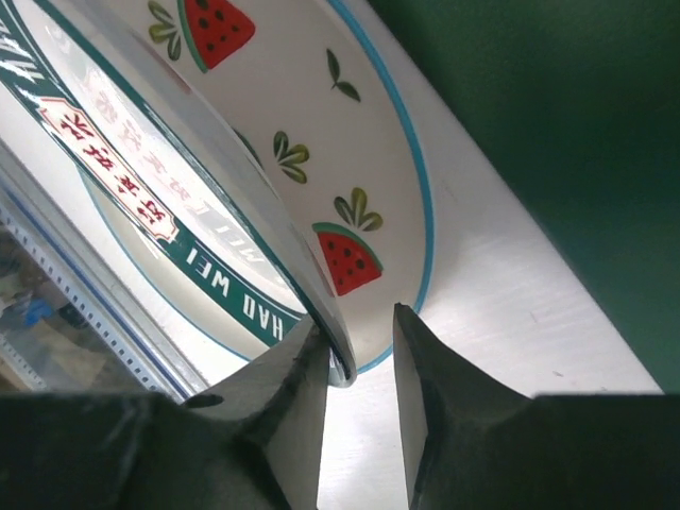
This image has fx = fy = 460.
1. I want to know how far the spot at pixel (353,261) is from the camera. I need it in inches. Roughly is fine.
8
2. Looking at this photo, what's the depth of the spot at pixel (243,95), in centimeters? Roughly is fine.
19
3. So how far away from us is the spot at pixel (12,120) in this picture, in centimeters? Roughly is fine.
32
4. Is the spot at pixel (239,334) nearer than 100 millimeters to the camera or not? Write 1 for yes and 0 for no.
0
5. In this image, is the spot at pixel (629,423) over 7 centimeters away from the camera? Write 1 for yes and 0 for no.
0
